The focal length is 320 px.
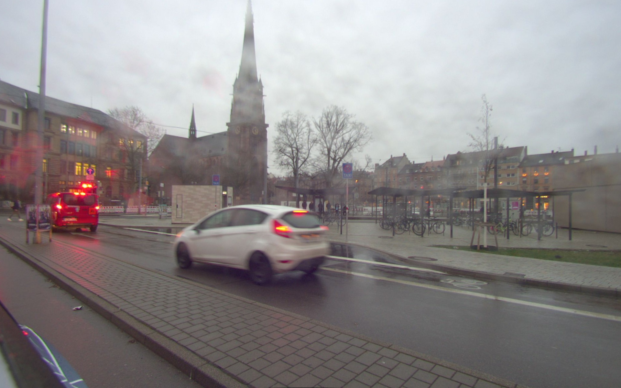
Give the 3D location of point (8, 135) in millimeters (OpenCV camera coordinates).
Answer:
(-56274, -10534, 61040)

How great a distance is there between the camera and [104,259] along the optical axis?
7.64 metres

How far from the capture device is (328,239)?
5.83 m

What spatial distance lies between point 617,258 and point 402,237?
8145 millimetres

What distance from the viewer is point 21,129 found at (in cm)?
6359

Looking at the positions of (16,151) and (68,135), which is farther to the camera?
(68,135)

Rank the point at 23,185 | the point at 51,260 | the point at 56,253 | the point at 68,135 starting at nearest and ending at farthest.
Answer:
the point at 51,260 < the point at 56,253 < the point at 23,185 < the point at 68,135

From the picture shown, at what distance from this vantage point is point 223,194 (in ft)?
65.3

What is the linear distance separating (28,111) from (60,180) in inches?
570

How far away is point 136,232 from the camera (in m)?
17.9

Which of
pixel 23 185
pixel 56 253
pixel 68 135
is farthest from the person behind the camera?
pixel 68 135

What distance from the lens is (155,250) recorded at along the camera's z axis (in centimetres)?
1028

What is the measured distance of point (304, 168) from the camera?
63.2 metres

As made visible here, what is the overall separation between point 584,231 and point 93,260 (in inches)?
1042

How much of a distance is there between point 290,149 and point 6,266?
59.3m

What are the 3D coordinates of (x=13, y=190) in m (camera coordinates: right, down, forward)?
(-53.50, -0.46, 58.98)

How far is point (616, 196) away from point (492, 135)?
548 inches

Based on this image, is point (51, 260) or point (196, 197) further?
point (196, 197)

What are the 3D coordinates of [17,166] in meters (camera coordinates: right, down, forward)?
(-56.31, -5.04, 63.00)

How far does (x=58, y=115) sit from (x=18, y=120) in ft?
22.5

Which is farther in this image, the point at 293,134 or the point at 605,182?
the point at 293,134

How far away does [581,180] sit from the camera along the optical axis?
72.8ft

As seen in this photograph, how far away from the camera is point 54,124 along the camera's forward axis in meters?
67.8
